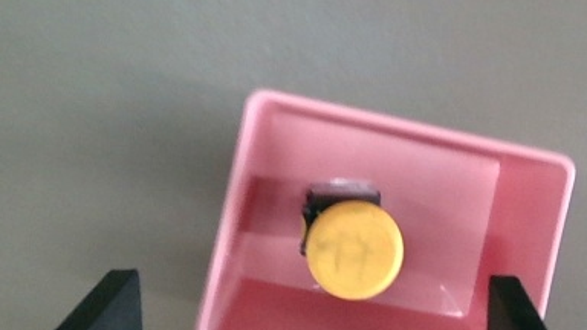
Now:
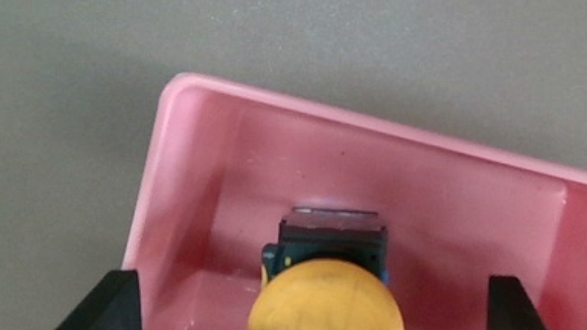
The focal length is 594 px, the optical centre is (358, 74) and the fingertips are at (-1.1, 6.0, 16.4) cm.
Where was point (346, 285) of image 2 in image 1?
[366, 215]
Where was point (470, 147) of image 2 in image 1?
[436, 130]
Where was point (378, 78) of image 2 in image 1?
[369, 90]
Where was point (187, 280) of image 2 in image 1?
[241, 239]
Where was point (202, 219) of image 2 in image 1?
[252, 194]
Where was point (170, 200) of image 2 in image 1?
[240, 180]
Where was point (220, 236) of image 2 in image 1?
[260, 208]
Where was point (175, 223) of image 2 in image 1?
[240, 197]
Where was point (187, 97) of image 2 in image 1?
[260, 105]
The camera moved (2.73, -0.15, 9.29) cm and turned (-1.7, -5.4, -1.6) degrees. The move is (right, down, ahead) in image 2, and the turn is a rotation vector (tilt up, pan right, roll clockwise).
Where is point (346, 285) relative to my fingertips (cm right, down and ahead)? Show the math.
Same point in image 1: (366, 215)
Lens distortion: small
Without the rotation = (366, 215) rotated by (1.7, 5.4, 1.6) degrees = (418, 198)
Disparity in y = 198 - 285 = -87 px
Pixels from centre = 198 - 74 = 124 px
Depth = (focal length * move down - pixels from centre * move ahead) / disparity = (594 * (-0.15) - 124 * 9.29) / (-87) = (-89.1 - 1151.96) / (-87) = -1241.06 / (-87) = 14.3 cm
Right of the camera = (x - centre x) * depth / focal length = (346 - 358) * 14.3 / 594 = -0.3 cm
Down from the camera = (y - centre y) * depth / focal length = (285 - 74) * 14.3 / 594 = 5.1 cm
From the fingertips = (right, down, depth) - fingertips = (-0.3, 5.1, 14.3) - (-1.1, 6.0, 16.4) = (0.8, -0.9, -2.1) cm
Between the fingers? maybe
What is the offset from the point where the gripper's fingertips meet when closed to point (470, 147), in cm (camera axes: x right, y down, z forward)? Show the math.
Same point in image 1: (436, 130)
Lens distortion: small
Without the rotation = (436, 130) rotated by (1.7, 5.4, 1.6) degrees = (492, 116)
Disparity in y = 116 - 147 = -31 px
Pixels from centre = 116 - 74 = 42 px
Depth = (focal length * move down - pixels from centre * move ahead) / disparity = (594 * (-0.15) - 42 * 9.29) / (-31) = (-89.1 - 390.18) / (-31) = -479.28 / (-31) = 15.5 cm
Right of the camera = (x - centre x) * depth / focal length = (470 - 358) * 15.5 / 594 = 2.9 cm
Down from the camera = (y - centre y) * depth / focal length = (147 - 74) * 15.5 / 594 = 1.9 cm
From the fingertips = (right, down, depth) - fingertips = (2.9, 1.9, 15.5) - (-1.1, 6.0, 16.4) = (4.0, -4.1, -0.9) cm
Between the fingers? no
